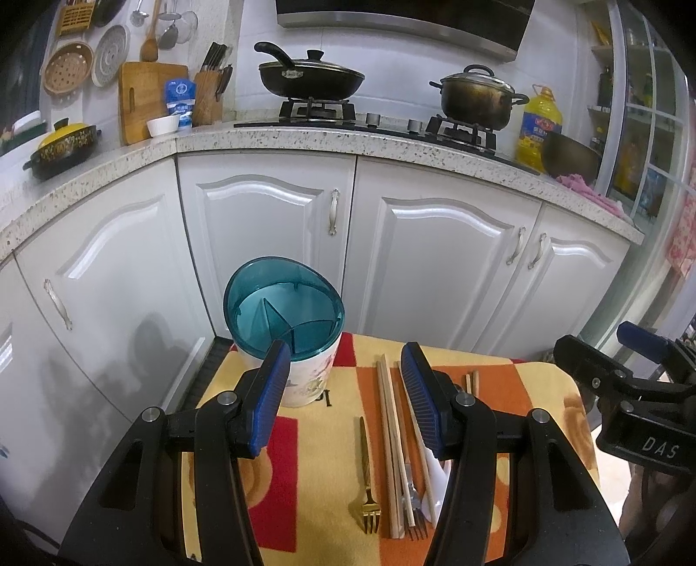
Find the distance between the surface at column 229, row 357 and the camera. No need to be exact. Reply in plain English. Close to 346 millimetres.
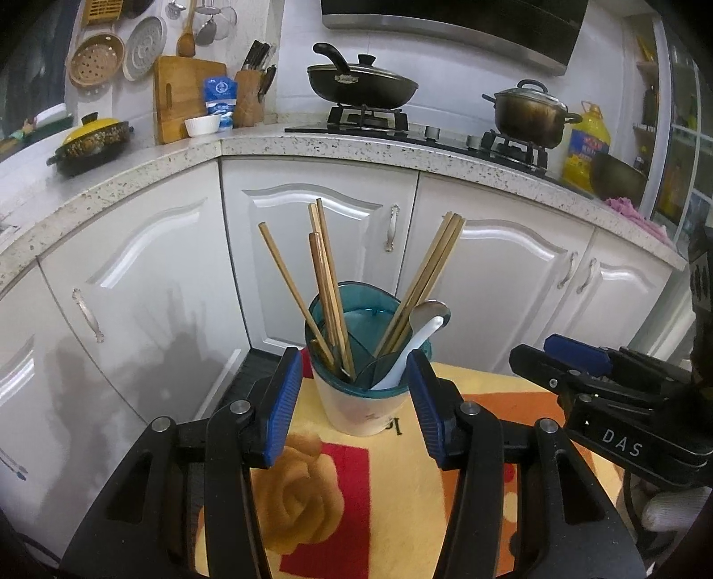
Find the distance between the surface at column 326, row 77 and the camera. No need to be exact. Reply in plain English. Close to 541 millimetres.
